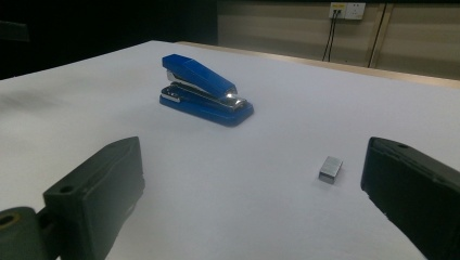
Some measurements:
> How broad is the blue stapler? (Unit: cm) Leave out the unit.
5.6
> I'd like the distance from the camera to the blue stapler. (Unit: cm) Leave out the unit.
29.7
